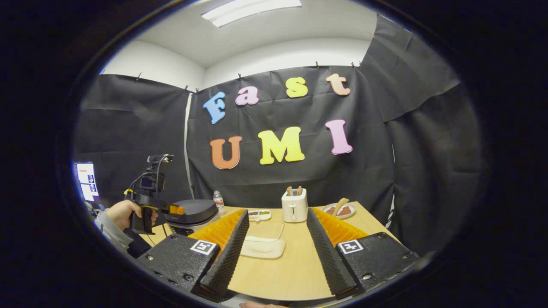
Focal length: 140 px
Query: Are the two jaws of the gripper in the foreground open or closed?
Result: Open
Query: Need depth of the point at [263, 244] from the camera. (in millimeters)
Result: 468 millimeters
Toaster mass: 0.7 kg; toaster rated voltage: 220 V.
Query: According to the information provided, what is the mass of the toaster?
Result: 0.7 kg
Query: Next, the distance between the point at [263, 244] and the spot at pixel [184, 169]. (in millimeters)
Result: 1004 millimeters
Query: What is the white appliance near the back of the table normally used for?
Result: Toasting bread
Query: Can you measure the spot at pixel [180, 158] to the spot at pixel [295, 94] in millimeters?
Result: 1251 millimeters
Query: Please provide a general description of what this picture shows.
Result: A fisheye view shows a two-jawed gripper over a wooden table holding several household items, with a hand-held device at the left and colourful letters on a black curtain behind.
